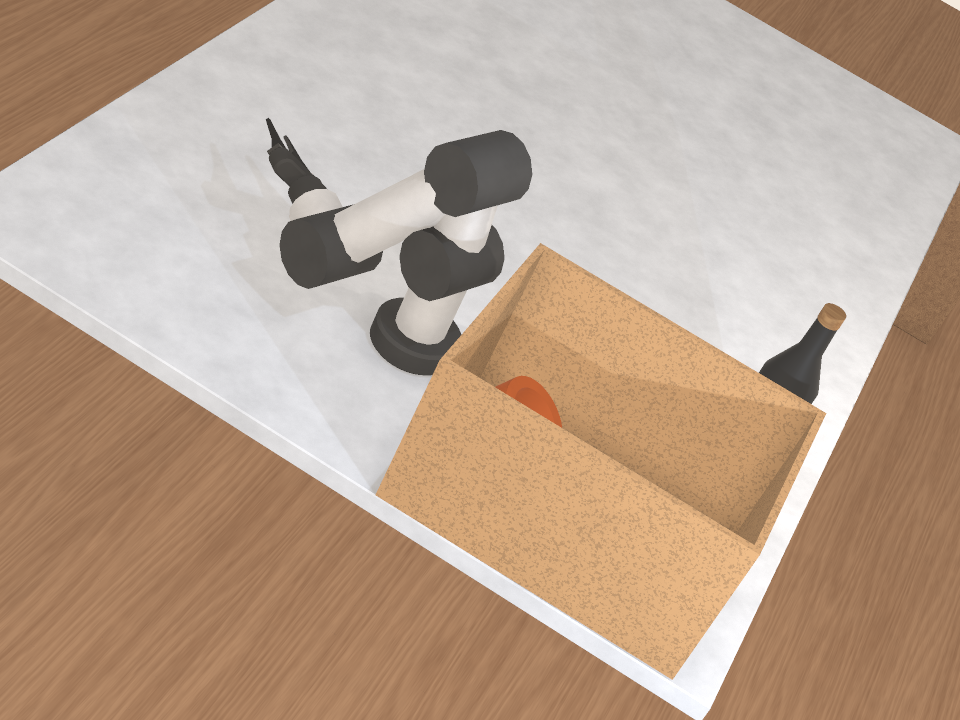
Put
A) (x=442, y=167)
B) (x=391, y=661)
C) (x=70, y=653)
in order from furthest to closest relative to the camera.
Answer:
(x=391, y=661)
(x=70, y=653)
(x=442, y=167)

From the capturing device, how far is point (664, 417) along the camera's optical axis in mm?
2171

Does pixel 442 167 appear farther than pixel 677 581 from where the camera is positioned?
Yes

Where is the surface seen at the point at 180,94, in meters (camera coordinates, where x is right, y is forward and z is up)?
(-0.424, 2.477, 0.376)

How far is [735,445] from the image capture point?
7.051 ft

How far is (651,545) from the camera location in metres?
1.902

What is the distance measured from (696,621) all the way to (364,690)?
3.867 ft

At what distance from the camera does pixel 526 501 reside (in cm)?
194.2

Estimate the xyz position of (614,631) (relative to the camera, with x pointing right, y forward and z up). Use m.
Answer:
(0.153, 1.983, -0.308)

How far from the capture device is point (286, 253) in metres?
2.181

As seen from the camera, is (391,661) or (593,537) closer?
(593,537)

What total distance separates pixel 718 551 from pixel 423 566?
4.730 feet

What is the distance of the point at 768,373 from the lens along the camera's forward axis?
2157 millimetres

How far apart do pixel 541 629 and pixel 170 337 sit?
1354 mm

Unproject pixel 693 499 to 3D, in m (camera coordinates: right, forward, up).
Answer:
(0.270, 2.214, -0.177)

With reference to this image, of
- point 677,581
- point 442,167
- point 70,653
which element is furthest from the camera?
point 70,653

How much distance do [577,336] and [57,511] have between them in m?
1.251

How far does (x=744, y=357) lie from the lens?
2.509m

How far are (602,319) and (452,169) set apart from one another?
0.870ft

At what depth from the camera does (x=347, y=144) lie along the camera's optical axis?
2539 mm

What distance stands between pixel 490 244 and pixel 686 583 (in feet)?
1.645

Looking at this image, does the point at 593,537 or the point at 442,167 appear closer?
the point at 593,537

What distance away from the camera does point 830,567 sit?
3685mm
